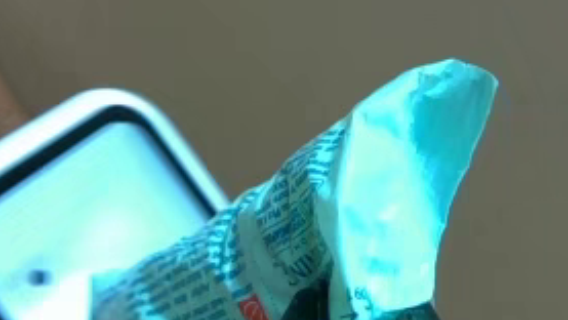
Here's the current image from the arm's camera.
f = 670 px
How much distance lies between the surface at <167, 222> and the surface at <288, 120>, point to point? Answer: ~7.7 centimetres
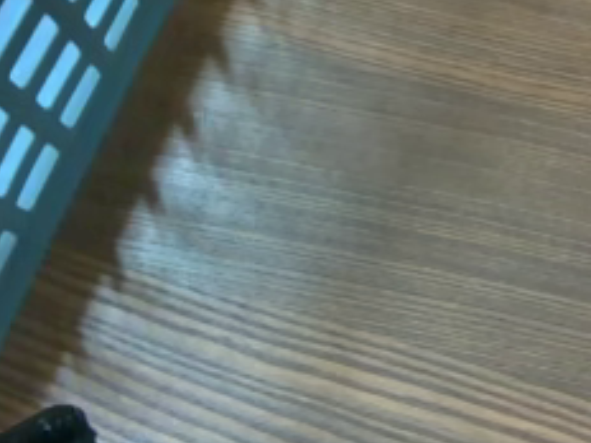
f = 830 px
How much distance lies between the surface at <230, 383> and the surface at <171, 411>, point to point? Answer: ~2.6 centimetres
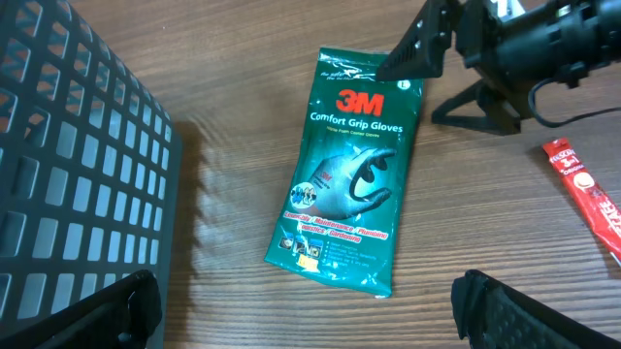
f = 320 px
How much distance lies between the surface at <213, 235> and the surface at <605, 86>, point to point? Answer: ~49.2 centimetres
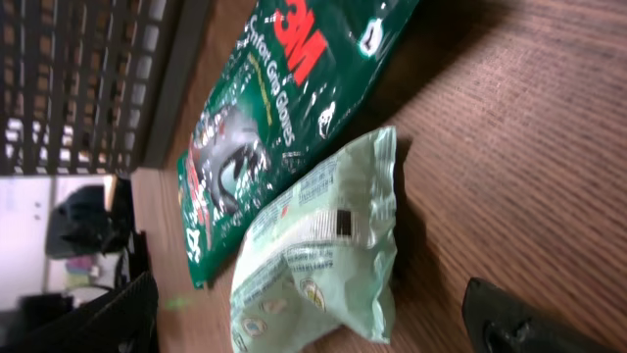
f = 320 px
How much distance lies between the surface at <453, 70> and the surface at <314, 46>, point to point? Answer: ~7.4 centimetres
